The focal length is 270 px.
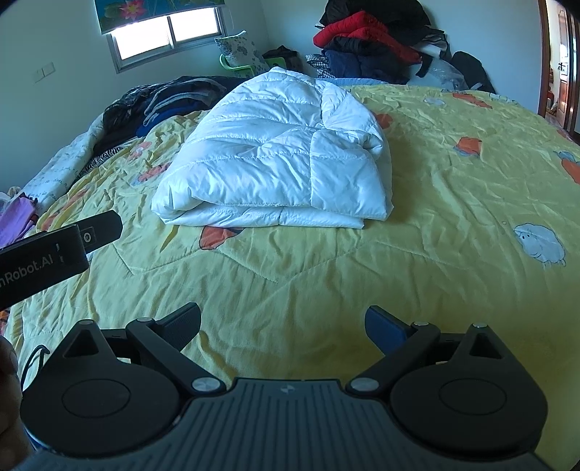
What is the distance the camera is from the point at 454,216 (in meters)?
0.25

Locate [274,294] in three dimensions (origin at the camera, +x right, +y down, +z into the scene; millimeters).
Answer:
(-9, 42, 221)

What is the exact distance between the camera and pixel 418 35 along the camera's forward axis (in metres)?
1.18

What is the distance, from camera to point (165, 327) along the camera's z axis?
9.3 cm

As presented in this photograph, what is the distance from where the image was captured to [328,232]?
0.26 m

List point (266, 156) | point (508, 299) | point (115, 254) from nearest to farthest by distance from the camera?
point (508, 299), point (266, 156), point (115, 254)

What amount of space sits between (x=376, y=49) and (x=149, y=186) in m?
1.49

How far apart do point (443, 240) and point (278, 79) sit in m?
0.34

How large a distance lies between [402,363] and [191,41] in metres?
2.66

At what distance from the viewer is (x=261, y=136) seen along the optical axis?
0.30 m

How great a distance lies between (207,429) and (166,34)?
8.465 ft

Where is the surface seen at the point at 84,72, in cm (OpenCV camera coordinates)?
(-148.9, -125.9, 125.6)

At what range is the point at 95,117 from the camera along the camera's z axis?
1.49 meters

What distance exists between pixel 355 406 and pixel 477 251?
231mm

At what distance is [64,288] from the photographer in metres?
0.27

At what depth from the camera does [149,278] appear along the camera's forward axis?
0.26m

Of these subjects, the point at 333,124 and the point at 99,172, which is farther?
the point at 99,172

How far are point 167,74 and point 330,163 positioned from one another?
7.449 ft

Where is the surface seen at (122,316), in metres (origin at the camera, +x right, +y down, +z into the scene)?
(-0.163, 0.074, 0.227)

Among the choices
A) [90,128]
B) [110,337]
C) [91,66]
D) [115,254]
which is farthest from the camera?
[91,66]

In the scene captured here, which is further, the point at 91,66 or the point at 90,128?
the point at 91,66

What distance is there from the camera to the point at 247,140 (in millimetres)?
288

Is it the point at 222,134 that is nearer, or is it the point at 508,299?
the point at 508,299
